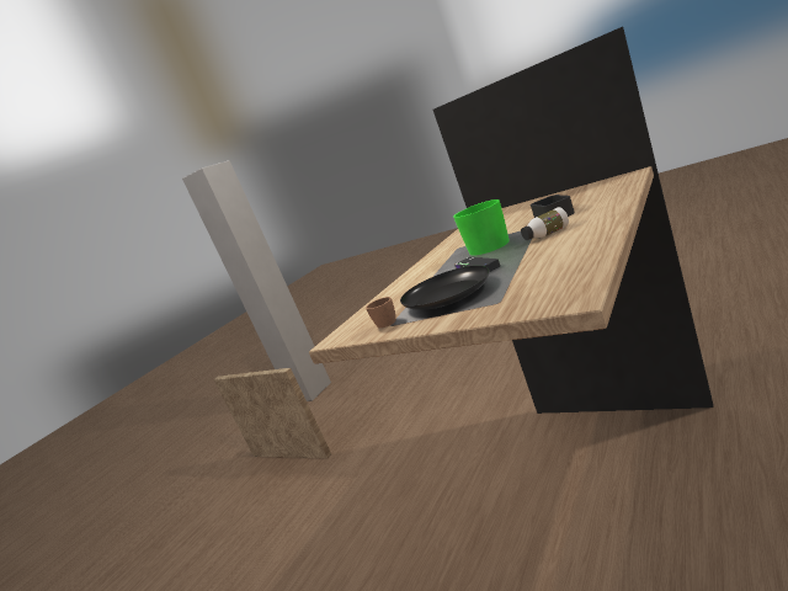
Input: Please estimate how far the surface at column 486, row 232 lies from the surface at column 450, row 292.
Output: 249 mm
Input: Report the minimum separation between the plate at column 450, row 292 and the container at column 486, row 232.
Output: 155 mm
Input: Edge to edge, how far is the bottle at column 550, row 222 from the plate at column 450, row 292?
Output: 168 mm
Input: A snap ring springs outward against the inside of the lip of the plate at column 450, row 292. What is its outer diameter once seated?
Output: 179 mm
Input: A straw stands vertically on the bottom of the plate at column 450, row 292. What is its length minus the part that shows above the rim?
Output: 20 mm
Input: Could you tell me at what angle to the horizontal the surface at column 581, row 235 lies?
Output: 0°
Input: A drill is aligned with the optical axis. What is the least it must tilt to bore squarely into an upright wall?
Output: 15°
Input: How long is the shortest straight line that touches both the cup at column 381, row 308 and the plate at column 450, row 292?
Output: 16 mm
